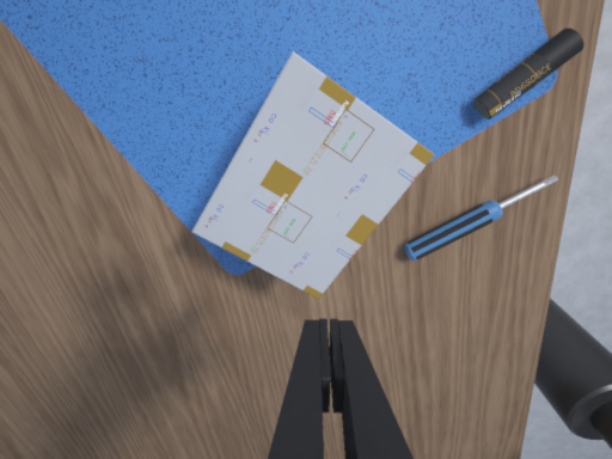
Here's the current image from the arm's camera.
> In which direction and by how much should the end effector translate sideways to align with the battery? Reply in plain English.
Should be 13.4 cm to the right.
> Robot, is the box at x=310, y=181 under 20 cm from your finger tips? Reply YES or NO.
YES.
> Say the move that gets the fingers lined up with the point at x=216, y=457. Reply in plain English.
11.9 cm to the left and 34.6 cm down should do it.
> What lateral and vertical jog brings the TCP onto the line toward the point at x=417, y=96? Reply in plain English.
Adjust 6.9 cm to the right and 6.4 cm up.
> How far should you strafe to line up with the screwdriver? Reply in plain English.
About 11.5 cm to the right.
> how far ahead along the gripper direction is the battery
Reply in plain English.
About 16.1 cm.
